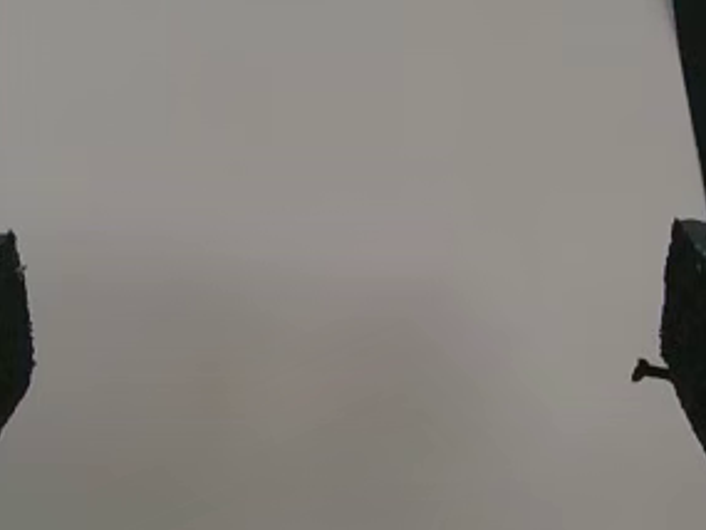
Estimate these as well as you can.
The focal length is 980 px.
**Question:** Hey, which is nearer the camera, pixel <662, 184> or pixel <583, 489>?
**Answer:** Pixel <583, 489>

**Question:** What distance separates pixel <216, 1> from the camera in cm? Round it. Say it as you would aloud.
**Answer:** Forty-two centimetres

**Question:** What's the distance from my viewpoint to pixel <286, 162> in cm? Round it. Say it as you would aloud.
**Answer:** Thirty-six centimetres

